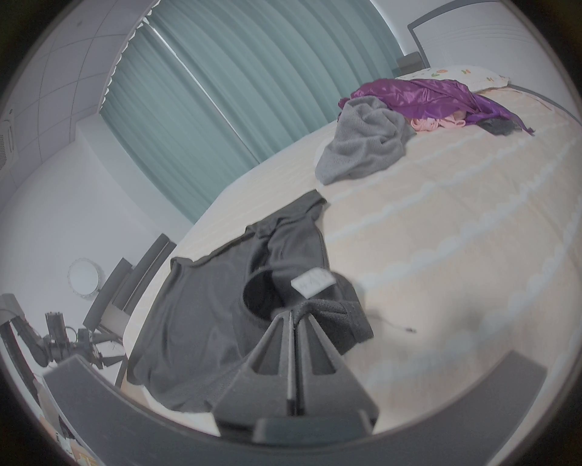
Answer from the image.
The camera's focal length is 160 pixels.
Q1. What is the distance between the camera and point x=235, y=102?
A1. 114.1 centimetres

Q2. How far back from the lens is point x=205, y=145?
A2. 145.2 centimetres

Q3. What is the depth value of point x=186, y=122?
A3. 126.6 centimetres

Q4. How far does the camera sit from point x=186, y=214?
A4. 224.1 centimetres

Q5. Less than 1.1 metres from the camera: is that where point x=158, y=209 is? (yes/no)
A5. No

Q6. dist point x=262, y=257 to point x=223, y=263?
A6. 12.6 centimetres

